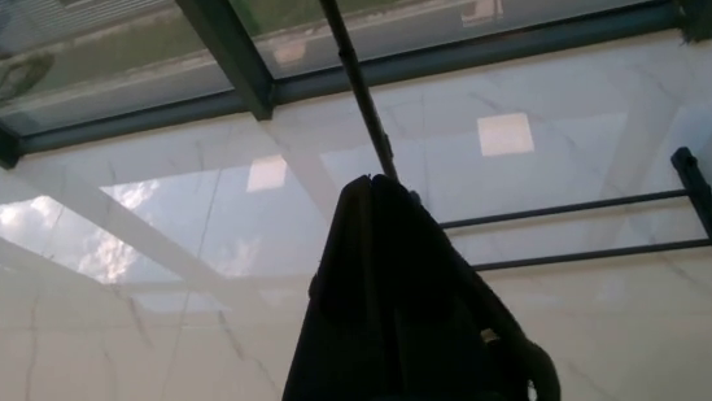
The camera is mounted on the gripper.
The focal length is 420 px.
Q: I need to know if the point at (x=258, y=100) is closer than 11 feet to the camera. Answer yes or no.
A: yes
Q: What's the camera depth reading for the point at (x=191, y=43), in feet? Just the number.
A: 5.3
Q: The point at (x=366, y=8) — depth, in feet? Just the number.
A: 5.0
